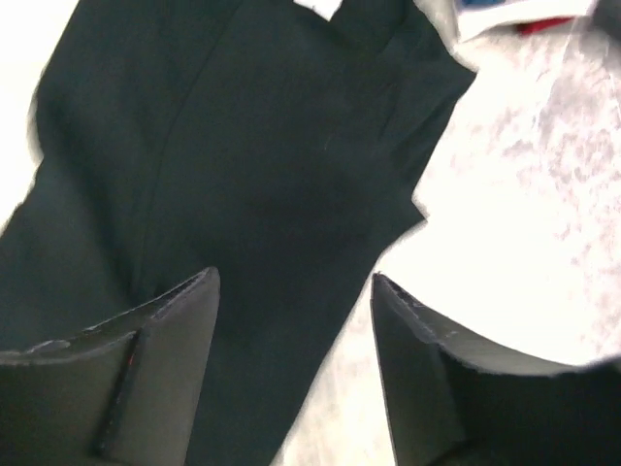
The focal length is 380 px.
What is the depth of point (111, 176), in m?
0.250
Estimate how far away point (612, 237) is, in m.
0.437
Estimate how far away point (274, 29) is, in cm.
27.8
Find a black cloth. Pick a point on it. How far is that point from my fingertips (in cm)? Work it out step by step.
Where the fingertips would meet: at (293, 280), depth ≈ 14.9 cm
Black cloth: at (253, 140), depth ≈ 28.1 cm
Forward = object depth - fingertip depth = 28.1 - 14.9 = 13.2 cm
Right of the fingertips ≈ -3.5 cm
Down from the fingertips ≈ -8.8 cm
Total distance = √(forward² + right² + down²) = √(13.2² + (-3.5)² + (-8.8)²) = 16.2 cm
